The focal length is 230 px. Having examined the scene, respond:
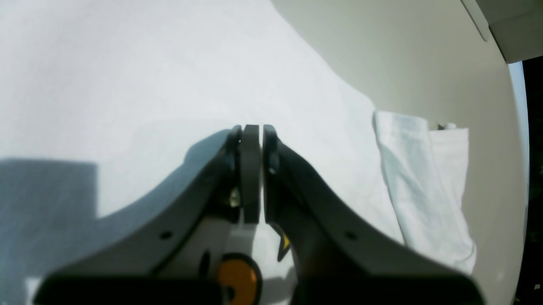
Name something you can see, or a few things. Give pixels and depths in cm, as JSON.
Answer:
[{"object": "folded sleeve", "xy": [424, 191], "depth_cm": 20.5}]

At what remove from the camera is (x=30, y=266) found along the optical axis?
0.087m

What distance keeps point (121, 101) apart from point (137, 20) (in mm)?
43

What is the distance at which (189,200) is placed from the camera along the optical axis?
0.072 meters

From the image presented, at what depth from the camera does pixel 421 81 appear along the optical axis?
0.816 ft

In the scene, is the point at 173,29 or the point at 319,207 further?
the point at 173,29

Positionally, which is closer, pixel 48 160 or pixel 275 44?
pixel 48 160

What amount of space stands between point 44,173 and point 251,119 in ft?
0.319

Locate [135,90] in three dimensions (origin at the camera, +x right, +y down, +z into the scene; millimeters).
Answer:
(-66, -30, 112)

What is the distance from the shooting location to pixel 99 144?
10.3cm

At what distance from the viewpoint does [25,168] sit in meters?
0.090

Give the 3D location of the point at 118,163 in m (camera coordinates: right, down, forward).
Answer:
(-0.070, 0.005, 0.105)

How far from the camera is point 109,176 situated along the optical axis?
103 mm

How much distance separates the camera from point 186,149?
12.1 centimetres

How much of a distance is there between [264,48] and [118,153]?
0.106 m

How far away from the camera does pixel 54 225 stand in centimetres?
9.2

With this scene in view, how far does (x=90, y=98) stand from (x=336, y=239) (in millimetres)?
116

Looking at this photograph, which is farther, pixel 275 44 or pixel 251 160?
pixel 275 44
